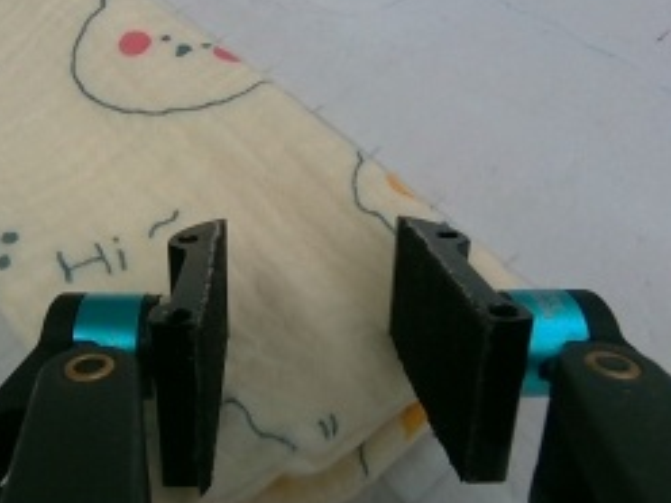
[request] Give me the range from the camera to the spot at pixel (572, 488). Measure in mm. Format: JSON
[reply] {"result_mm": 65}
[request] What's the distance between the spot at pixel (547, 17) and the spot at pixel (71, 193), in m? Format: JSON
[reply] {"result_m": 0.123}
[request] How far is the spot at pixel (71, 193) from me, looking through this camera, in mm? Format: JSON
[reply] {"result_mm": 116}
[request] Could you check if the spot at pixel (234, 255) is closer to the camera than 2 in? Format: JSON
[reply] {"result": false}
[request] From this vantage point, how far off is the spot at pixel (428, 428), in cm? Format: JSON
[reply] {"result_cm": 9.7}
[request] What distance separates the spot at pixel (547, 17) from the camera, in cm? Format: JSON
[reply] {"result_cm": 15.5}
